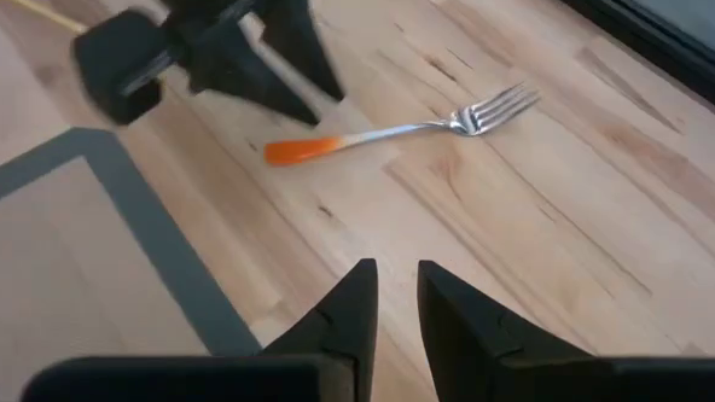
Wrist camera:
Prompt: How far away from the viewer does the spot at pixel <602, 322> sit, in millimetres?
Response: 235 mm

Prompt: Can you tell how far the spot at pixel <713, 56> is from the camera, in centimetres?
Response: 31.3 cm

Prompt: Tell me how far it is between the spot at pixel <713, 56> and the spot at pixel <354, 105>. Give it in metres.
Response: 0.293 m

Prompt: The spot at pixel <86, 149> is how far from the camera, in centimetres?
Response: 28.4 cm

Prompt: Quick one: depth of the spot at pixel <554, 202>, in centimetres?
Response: 27.0 cm

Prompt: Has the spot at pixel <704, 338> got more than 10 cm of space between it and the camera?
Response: yes

